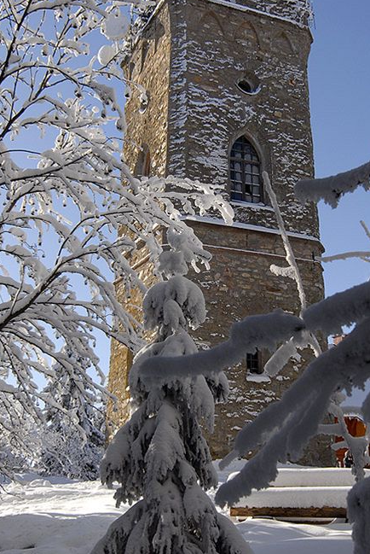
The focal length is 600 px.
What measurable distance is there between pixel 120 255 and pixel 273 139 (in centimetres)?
1060

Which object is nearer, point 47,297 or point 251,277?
point 47,297

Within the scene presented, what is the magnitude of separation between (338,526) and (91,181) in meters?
5.29

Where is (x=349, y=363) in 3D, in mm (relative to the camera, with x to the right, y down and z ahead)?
(327, 171, 1192)

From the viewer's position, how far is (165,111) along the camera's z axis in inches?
612

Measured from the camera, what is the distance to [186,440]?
17.4 ft

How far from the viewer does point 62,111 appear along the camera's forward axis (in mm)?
6584

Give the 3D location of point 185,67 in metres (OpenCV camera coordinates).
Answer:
(0.01, -5.54, 15.74)

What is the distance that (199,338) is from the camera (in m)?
13.7

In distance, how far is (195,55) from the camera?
1596cm

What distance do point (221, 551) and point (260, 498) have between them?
3961 millimetres

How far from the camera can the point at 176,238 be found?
6451 mm

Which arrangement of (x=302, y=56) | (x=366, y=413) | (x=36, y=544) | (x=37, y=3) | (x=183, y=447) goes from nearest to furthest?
1. (x=366, y=413)
2. (x=183, y=447)
3. (x=37, y=3)
4. (x=36, y=544)
5. (x=302, y=56)

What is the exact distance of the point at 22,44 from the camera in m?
6.88

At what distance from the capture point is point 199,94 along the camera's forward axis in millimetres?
15648

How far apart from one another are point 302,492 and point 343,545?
3.19m

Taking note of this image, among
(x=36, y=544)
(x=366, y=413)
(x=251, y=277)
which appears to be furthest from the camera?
(x=251, y=277)

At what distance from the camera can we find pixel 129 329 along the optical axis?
693 cm

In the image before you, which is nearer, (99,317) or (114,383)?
(99,317)

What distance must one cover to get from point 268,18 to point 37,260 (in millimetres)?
13449

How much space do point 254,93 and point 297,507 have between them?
38.1ft

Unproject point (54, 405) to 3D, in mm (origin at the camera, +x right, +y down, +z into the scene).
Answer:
(-1477, 1462, 6893)

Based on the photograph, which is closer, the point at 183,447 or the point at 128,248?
the point at 183,447
